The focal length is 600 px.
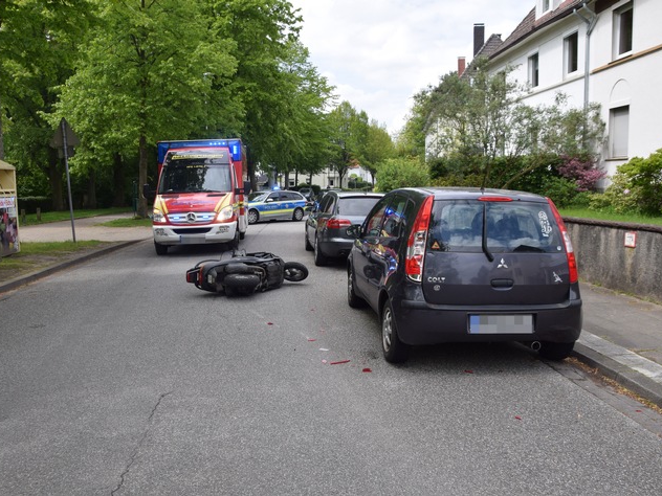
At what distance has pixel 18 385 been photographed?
16.6ft

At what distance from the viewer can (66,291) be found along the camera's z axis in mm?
9862

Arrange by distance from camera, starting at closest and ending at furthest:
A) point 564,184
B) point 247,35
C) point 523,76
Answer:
point 564,184 < point 523,76 < point 247,35

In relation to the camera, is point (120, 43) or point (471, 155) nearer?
point (471, 155)

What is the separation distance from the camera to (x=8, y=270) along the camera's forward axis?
1148 cm

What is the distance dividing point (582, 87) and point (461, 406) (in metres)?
18.3

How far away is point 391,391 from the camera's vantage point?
4.92 m

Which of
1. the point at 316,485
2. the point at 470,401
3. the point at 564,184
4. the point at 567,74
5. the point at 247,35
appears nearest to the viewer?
the point at 316,485

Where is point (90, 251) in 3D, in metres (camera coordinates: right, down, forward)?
(-6.02, 0.09, 15.08)

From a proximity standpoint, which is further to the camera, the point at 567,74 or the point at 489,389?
the point at 567,74

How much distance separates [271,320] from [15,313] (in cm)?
357

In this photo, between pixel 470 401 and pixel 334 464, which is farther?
pixel 470 401

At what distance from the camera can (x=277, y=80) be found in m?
32.4

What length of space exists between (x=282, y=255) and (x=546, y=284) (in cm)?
993

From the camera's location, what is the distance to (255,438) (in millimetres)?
3935

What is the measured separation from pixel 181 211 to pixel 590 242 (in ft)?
29.2

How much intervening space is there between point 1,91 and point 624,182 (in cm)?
1411

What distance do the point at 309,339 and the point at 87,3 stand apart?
10.7 metres

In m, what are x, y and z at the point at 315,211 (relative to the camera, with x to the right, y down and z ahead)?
(-0.37, -0.87, 14.59)

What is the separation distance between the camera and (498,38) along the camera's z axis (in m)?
35.6

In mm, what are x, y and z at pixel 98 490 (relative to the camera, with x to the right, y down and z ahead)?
(-1255, 1311, 3257)

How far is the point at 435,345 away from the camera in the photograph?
6.41m

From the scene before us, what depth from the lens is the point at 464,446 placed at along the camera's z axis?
3.87 metres
